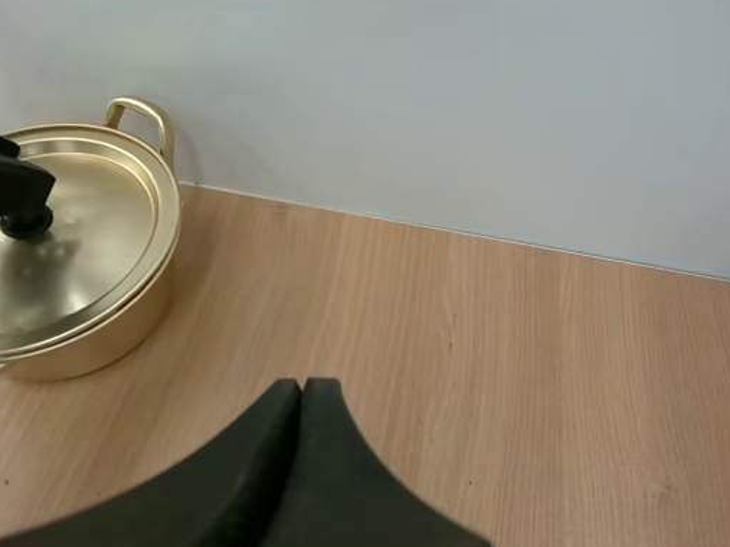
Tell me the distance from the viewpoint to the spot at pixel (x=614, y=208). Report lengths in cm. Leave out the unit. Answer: 37.6
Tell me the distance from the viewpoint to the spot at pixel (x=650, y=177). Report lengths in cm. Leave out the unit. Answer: 34.9
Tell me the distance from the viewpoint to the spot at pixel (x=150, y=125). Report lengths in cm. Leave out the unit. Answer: 39.1
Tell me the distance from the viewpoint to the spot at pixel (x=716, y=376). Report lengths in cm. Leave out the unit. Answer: 36.6
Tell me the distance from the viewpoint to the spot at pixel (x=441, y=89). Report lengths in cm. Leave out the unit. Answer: 32.6
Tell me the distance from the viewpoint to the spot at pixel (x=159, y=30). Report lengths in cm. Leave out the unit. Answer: 33.1
